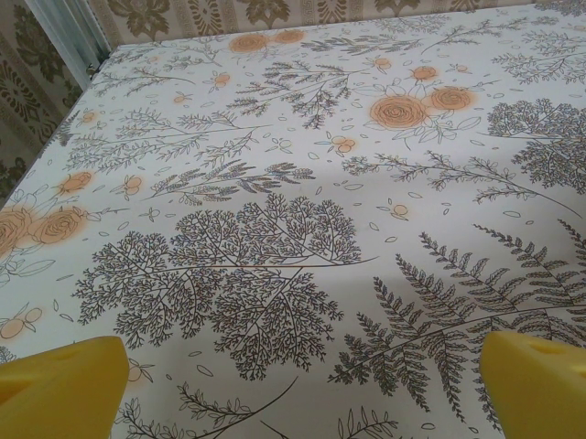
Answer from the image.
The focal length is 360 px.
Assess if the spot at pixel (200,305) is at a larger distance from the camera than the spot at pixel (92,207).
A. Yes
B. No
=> B
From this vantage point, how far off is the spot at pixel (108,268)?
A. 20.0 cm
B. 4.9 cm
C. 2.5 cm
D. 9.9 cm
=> A
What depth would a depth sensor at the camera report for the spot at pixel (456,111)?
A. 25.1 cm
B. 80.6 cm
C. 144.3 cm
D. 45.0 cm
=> A
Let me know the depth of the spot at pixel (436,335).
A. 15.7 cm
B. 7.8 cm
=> A
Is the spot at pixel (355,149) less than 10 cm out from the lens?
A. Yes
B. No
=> B
